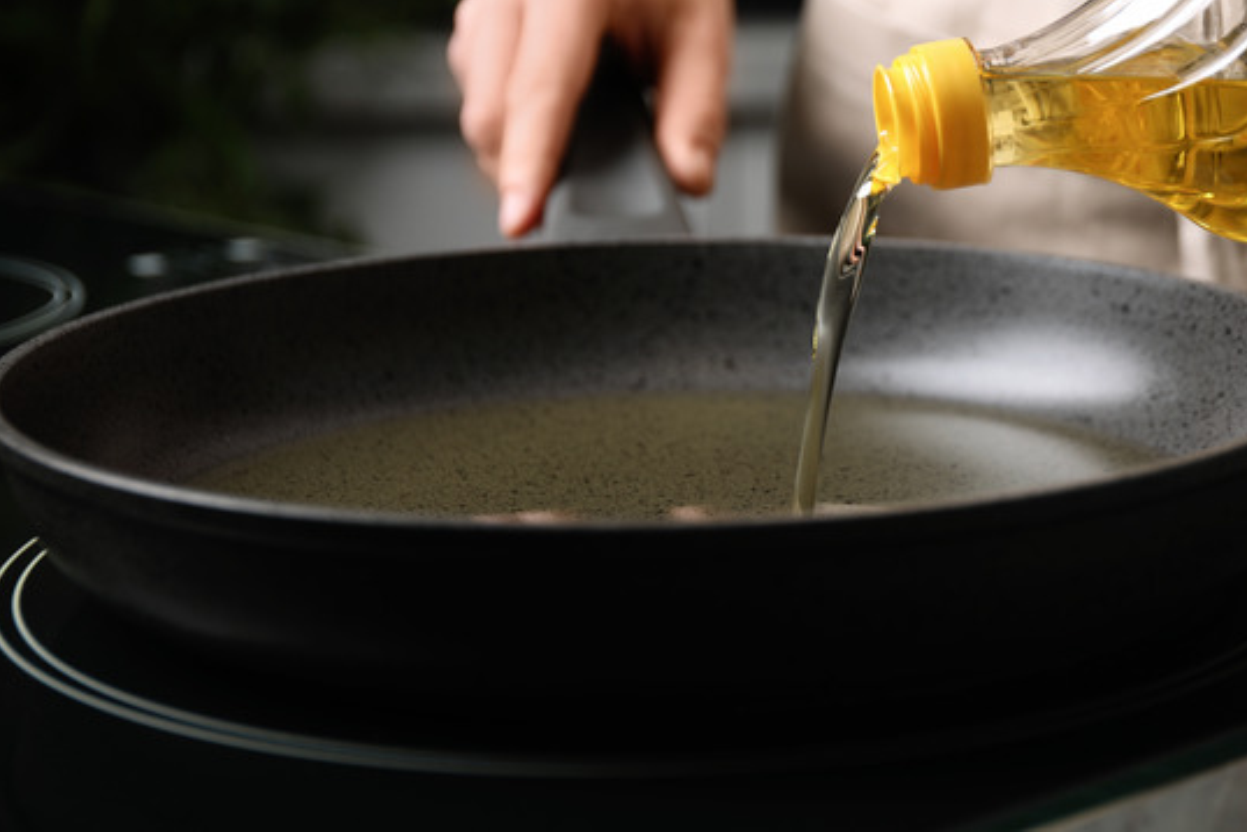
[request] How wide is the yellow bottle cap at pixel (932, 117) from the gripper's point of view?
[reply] approx. 3.2 centimetres
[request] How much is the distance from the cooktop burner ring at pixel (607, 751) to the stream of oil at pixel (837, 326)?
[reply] approx. 17.3 centimetres
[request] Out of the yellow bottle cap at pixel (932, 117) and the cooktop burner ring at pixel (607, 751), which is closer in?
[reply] the cooktop burner ring
